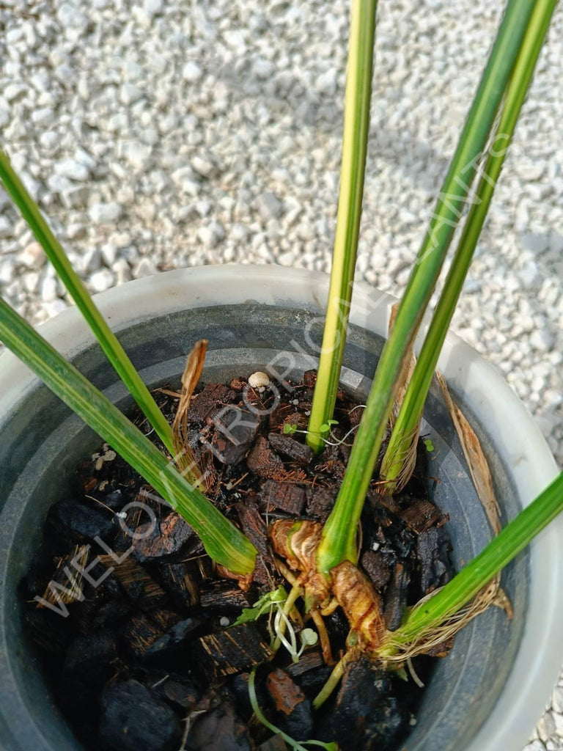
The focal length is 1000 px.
The depth of the tiny green shoot @ (262,606) is 416 mm.
The range from the camera to the dried leaf sheath @ (182,415) is 385 mm.
Between pixel (111,427) and pixel (309,496), the one more in the foreground is pixel (111,427).
The dried leaf sheath @ (182,415) and the tiny green shoot @ (262,606) are 91 mm apart.
From where the picture was taken, pixel (207,617) is about 418 mm away.
